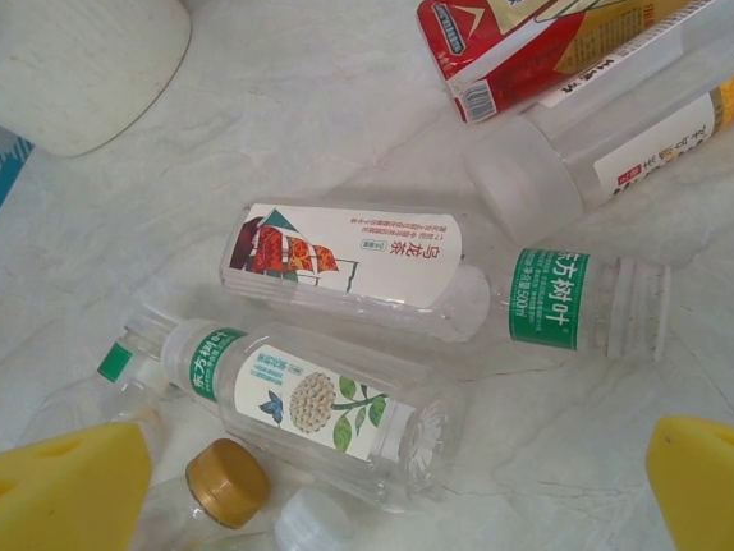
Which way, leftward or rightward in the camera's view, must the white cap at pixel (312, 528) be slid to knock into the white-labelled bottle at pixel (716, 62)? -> rightward
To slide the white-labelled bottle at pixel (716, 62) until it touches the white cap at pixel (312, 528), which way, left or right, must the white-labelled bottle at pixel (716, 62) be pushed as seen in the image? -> left
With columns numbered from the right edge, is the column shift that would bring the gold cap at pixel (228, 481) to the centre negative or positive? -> negative
